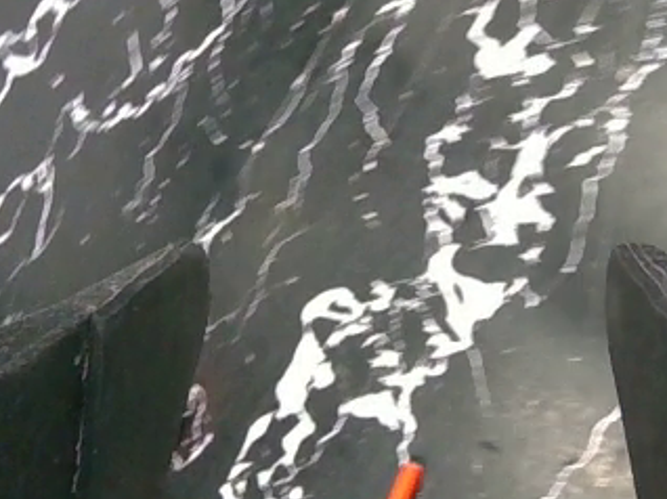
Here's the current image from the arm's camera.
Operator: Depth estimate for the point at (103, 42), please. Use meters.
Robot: Approximately 0.356m.
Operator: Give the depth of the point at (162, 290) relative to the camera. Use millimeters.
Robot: I'd say 130mm.
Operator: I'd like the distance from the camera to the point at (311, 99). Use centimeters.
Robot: It's roughly 30.9cm from the lens.
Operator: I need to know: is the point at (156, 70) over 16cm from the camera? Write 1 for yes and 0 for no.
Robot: 1
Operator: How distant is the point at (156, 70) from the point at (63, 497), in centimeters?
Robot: Best guess: 26.8cm.
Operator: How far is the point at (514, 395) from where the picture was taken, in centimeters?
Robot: 27.2cm.
